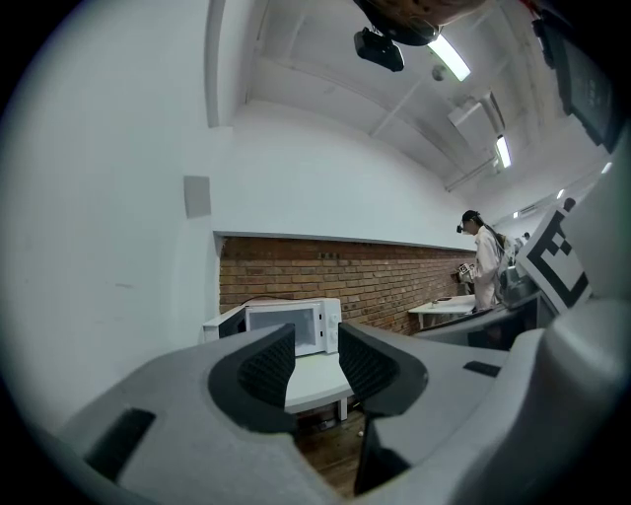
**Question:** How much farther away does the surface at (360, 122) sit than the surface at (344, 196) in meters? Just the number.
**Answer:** 0.50

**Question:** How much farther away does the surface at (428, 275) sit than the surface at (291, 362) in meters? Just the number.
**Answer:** 1.54

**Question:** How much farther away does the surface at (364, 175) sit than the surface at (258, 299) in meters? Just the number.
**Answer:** 0.50

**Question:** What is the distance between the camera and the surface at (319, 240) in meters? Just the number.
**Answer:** 1.19

